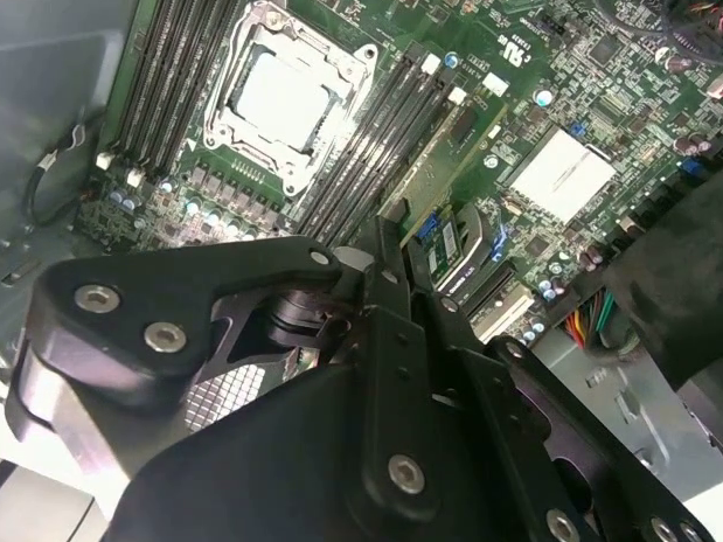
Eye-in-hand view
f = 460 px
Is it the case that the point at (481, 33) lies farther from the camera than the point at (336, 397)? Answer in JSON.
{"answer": true}
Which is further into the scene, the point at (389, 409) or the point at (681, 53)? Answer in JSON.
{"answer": "point at (681, 53)"}
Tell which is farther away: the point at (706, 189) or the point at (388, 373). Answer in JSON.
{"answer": "point at (706, 189)"}
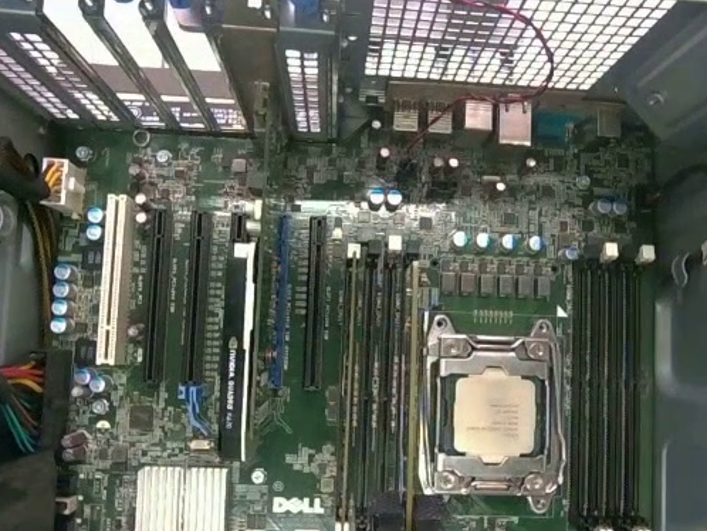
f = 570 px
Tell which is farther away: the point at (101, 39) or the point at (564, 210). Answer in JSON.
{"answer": "point at (564, 210)"}
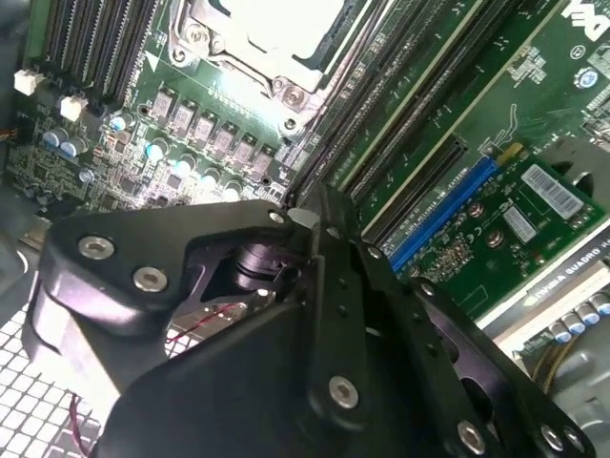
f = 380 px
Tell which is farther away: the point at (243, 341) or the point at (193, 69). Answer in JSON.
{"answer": "point at (193, 69)"}
